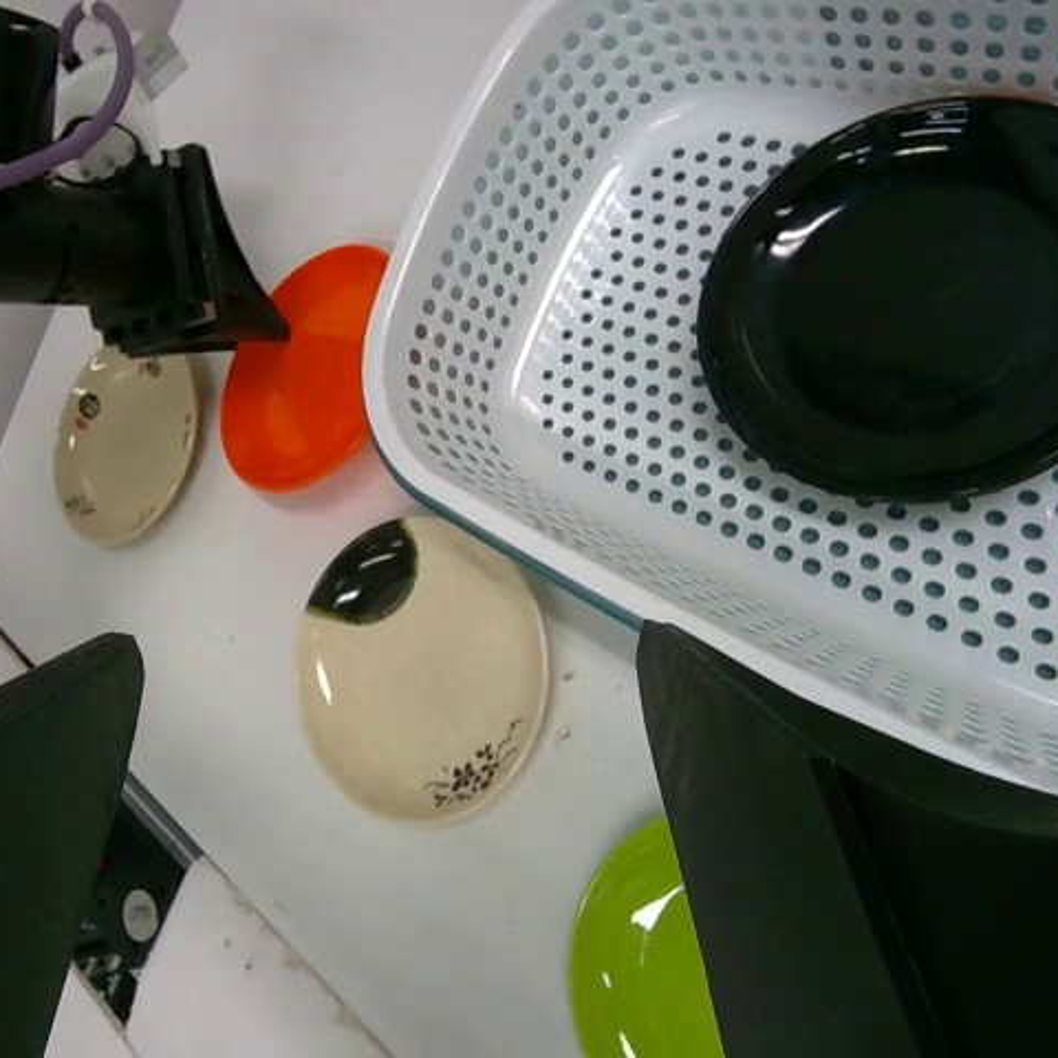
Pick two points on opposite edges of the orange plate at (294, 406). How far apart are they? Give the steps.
Real span ≈ 14.1 cm
Edges: (286, 490), (312, 258)
Apparent span = √((312 - 286)² + (490 - 258)²) = 233 px
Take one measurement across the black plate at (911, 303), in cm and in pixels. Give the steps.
Real span ≈ 14.5 cm
Edges: (908, 106), (908, 499)
Apparent span = 499 - 106 = 393 px
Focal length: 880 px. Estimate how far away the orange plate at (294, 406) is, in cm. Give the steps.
Distance from the camera = focal length · real span / apparent span = 880 · 14.1 / 233 = 53.3 cm
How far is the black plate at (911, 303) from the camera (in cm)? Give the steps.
Distance from the camera = focal length · real span / apparent span = 880 · 14.5 / 393 = 32.5 cm
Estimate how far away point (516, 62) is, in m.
0.365
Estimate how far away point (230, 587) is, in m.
0.532
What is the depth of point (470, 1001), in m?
0.398
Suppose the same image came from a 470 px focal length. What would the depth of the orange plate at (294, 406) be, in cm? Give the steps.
Distance from the camera = focal length · real span / apparent span = 470 · 14.1 / 233 = 28.4 cm
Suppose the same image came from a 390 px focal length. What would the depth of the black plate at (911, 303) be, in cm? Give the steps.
Distance from the camera = focal length · real span / apparent span = 390 · 14.5 / 393 = 14.4 cm
